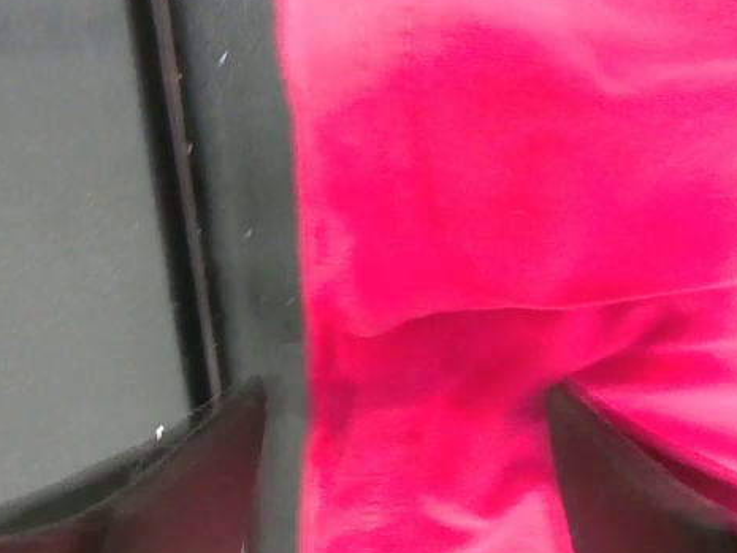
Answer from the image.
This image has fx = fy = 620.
Operator: Find the distance between the surface at (702,125) and the camera.
Robot: It's roughly 12.1 centimeters from the lens.
Operator: Find the distance between the surface at (460,374) and the camera.
Robot: It's roughly 13.6 centimeters from the lens.
Operator: Find the distance between the surface at (617,446) and the camera.
Robot: It's roughly 9.6 centimeters from the lens.
Operator: Find the distance between the surface at (656,27) and the camera.
Robot: It's roughly 11.9 centimeters from the lens.
Operator: Find the distance between the surface at (561,341) and the camera.
Robot: It's roughly 13.2 centimeters from the lens.
